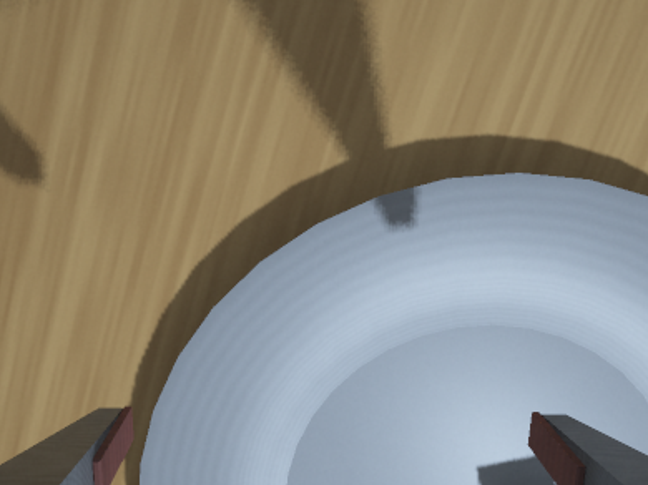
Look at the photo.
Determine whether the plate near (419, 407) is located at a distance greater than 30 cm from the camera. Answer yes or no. no
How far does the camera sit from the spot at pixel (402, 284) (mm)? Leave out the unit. 193
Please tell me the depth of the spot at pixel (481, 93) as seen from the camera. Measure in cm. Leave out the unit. 19.2
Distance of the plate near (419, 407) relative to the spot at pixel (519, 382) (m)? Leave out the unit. 0.038
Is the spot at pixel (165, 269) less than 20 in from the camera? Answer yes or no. yes
